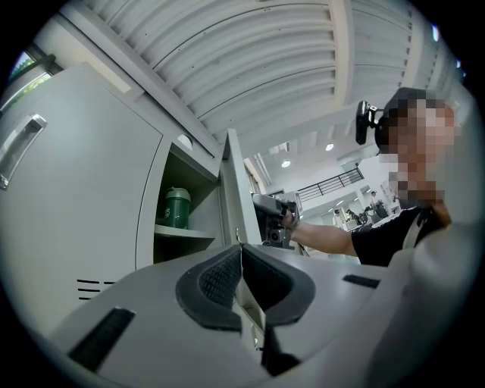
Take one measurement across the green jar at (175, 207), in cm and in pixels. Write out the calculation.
Real size: about 7.4 cm
Opposite edges: (165, 206), (189, 209)
Size in pixels = sqrt((189 - 165)^2 + (209 - 206)^2) = 24 px
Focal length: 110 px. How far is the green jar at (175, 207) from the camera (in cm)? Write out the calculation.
Depth = focal length * real size / size in pixels = 110 * 7.4 / 24 = 33.9 cm
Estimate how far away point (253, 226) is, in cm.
16.8
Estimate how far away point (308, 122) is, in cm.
114.5
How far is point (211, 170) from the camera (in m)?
0.446
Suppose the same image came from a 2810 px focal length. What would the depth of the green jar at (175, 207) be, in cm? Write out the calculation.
Depth = focal length * real size / size in pixels = 2810 * 7.4 / 24 = 866.4 cm
